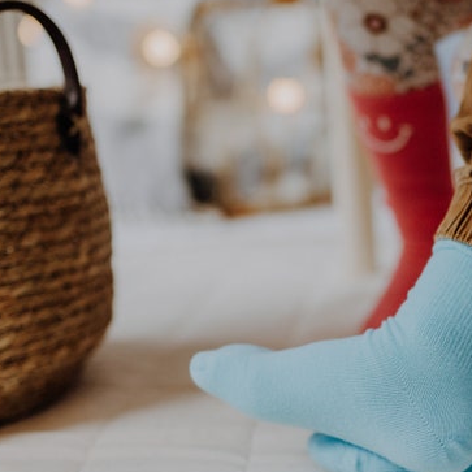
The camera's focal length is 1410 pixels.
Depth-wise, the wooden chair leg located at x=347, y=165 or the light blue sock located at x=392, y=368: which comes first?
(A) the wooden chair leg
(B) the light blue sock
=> B
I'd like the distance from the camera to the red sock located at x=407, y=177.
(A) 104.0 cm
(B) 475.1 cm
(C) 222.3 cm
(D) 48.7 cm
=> A
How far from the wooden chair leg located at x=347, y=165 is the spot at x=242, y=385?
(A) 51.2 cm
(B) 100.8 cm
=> A
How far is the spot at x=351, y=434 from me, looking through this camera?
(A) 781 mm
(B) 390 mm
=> A
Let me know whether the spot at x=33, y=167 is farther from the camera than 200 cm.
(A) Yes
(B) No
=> B
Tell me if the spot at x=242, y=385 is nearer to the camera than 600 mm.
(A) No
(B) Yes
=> A
